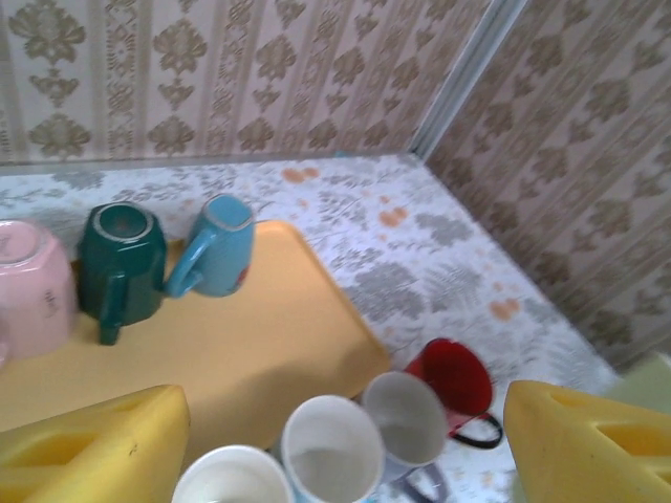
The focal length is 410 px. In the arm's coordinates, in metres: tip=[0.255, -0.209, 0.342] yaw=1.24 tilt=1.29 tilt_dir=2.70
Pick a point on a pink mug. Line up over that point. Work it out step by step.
Pink mug: pixel (38, 299)
Spot straight below the gripper: below the image
Offset right in the image ≈ -0.169 m
Offset up in the image ≈ 0.164 m
Image right, in the arm's axes = (cos(yaw), sin(yaw)) = (cos(1.24), sin(1.24)) = (0.325, 0.946)
Image up, in the arm's axes = (-sin(yaw), cos(yaw)) = (-0.946, 0.325)
Move = offset right × image right + offset up × image up = -0.169 × (0.325, 0.946) + 0.164 × (-0.946, 0.325) = (-0.210, -0.107) m
Goal = tip + move = (0.255, -0.209) + (-0.210, -0.107) = (0.045, -0.316) m
Distance to move = √((-0.210)² + (-0.107)²) = 0.236 m
Lined up before the move (within 0.02 m)? 0.236 ≥ 0.02, so no
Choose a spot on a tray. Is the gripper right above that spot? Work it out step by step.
Tray: pixel (250, 353)
Spot straight below the gripper: below the image
Offset right in the image ≈ 0.014 m
Offset up in the image ≈ 0.206 m
Image right, in the arm's axes = (cos(yaw), sin(yaw)) = (cos(1.24), sin(1.24)) = (0.325, 0.946)
Image up, in the arm's axes = (-sin(yaw), cos(yaw)) = (-0.946, 0.325)
Move = offset right × image right + offset up × image up = 0.014 × (0.325, 0.946) + 0.206 × (-0.946, 0.325) = (-0.190, 0.080) m
Goal = tip + move = (0.255, -0.209) + (-0.190, 0.080) = (0.065, -0.129) m
Distance to move = √((-0.190)² + 0.080²) = 0.206 m
Lined up (within 0.02 m)? 0.206 ≥ 0.02, so no
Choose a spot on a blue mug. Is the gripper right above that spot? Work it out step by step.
Blue mug: pixel (213, 266)
Spot straight below the gripper: below the image
Offset right in the image ≈ -0.048 m
Offset up in the image ≈ 0.267 m
Image right, in the arm's axes = (cos(yaw), sin(yaw)) = (cos(1.24), sin(1.24)) = (0.325, 0.946)
Image up, in the arm's axes = (-sin(yaw), cos(yaw)) = (-0.946, 0.325)
Move = offset right × image right + offset up × image up = -0.048 × (0.325, 0.946) + 0.267 × (-0.946, 0.325) = (-0.268, 0.041) m
Goal = tip + move = (0.255, -0.209) + (-0.268, 0.041) = (-0.013, -0.168) m
Distance to move = √((-0.268)² + 0.041²) = 0.271 m
Lined up (within 0.02 m)? 0.271 ≥ 0.02, so no
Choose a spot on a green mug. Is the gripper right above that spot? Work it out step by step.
Green mug: pixel (122, 245)
Spot straight below the gripper: below the image
Offset right in the image ≈ -0.124 m
Offset up in the image ≈ 0.213 m
Image right, in the arm's axes = (cos(yaw), sin(yaw)) = (cos(1.24), sin(1.24)) = (0.325, 0.946)
Image up, in the arm's axes = (-sin(yaw), cos(yaw)) = (-0.946, 0.325)
Move = offset right × image right + offset up × image up = -0.124 × (0.325, 0.946) + 0.213 × (-0.946, 0.325) = (-0.242, -0.048) m
Goal = tip + move = (0.255, -0.209) + (-0.242, -0.048) = (0.013, -0.257) m
Distance to move = √((-0.242)² + (-0.048)²) = 0.247 m
Lined up (within 0.02 m)? 0.247 ≥ 0.02, so no
